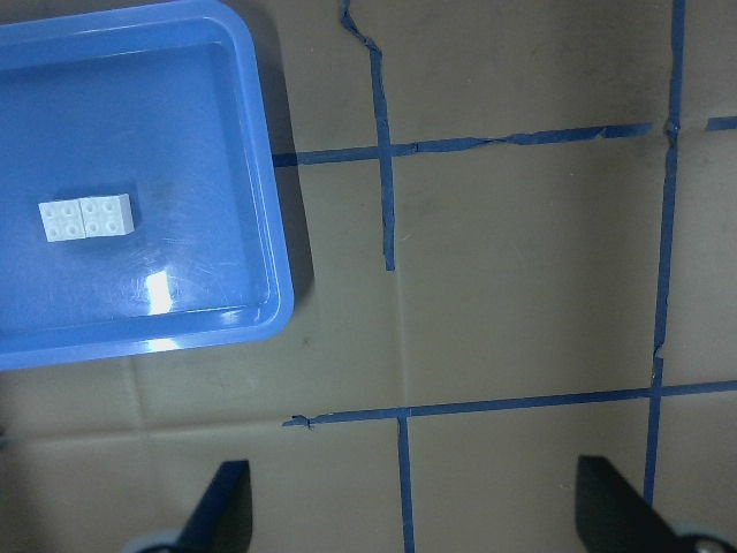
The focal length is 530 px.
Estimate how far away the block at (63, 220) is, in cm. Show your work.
Real size ≈ 3.3 cm
Endpoints: (43, 223), (82, 218)
Size in the image = √((82 - 43)² + (223 - 218)²) = 39 px
Distance from the camera = focal length × real size / size in the image = 530 × 3.3 / 39 = 44.8 cm
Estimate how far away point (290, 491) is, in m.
0.523
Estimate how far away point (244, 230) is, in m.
0.455
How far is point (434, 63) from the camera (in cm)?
42.2
